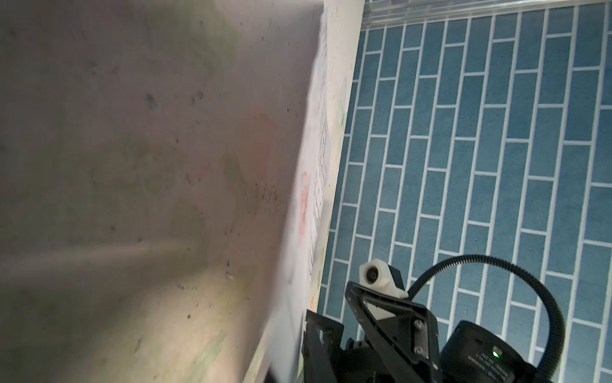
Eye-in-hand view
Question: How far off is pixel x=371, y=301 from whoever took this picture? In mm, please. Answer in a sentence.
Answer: The z-distance from the camera to pixel x=371, y=301 is 201 mm.

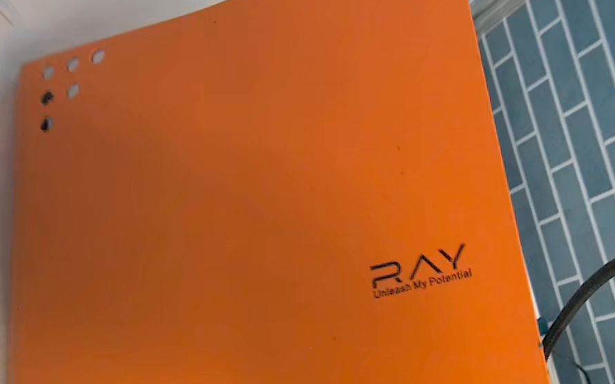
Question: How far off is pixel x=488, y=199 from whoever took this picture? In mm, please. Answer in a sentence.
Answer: The z-distance from the camera to pixel x=488, y=199 is 166 mm.

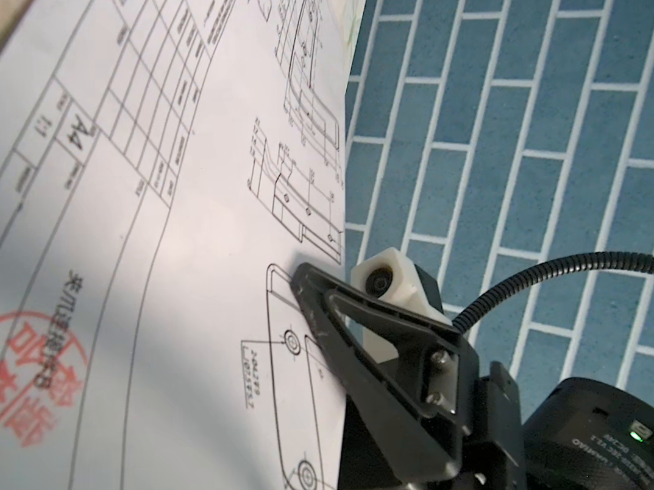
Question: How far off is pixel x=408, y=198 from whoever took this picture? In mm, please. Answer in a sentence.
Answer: The z-distance from the camera to pixel x=408, y=198 is 497 mm.

